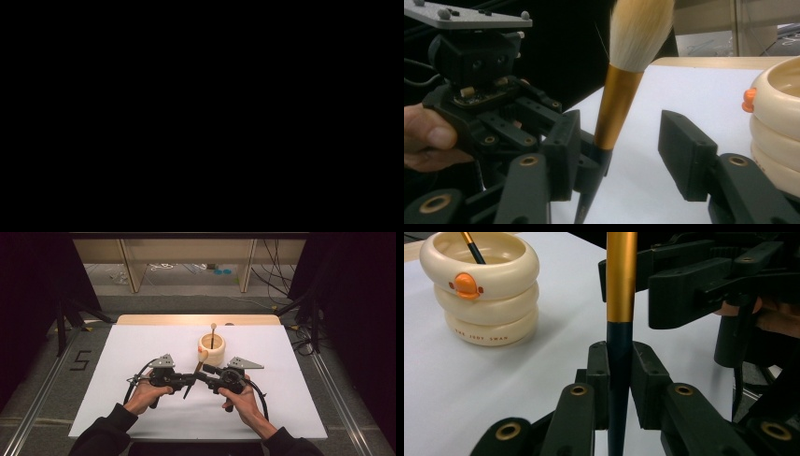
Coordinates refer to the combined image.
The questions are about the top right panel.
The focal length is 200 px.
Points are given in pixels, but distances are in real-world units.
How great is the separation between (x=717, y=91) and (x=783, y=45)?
6.562 feet

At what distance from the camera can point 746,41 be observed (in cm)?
154.2

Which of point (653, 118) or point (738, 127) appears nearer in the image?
point (738, 127)

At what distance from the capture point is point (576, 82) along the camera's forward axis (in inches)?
46.65

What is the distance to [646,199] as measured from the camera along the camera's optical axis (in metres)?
0.23

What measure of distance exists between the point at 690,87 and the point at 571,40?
0.88m

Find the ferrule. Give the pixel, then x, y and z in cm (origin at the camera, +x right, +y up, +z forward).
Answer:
(614, 112), at (0.6, 0.0, 9.2)

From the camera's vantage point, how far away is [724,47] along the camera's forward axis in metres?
2.08

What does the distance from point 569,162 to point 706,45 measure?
2.70 metres

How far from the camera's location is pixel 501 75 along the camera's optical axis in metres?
0.16

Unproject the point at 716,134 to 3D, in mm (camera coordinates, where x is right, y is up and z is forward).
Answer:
(155, -30, 274)

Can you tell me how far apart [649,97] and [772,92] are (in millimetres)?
273

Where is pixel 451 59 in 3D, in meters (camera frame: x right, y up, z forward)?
(-0.096, 0.033, 0.128)

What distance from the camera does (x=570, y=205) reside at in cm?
26.6

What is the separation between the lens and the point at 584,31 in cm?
116.9

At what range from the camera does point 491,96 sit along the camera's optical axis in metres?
0.15

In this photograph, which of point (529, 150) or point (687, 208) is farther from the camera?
point (687, 208)

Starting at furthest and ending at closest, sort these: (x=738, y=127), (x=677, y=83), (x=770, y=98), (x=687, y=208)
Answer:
1. (x=677, y=83)
2. (x=738, y=127)
3. (x=687, y=208)
4. (x=770, y=98)
